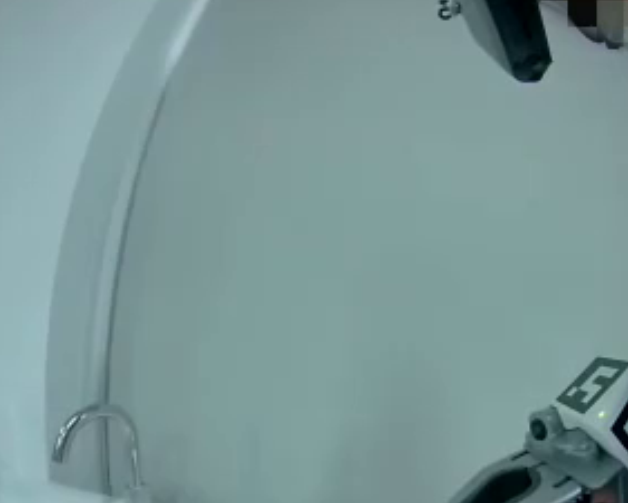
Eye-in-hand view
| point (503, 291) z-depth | 74 cm |
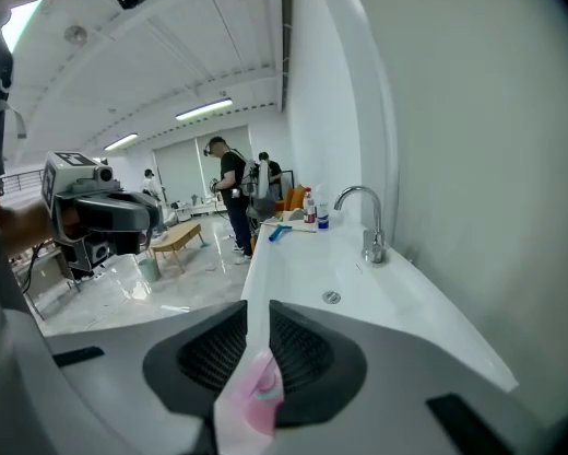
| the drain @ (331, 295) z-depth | 48 cm |
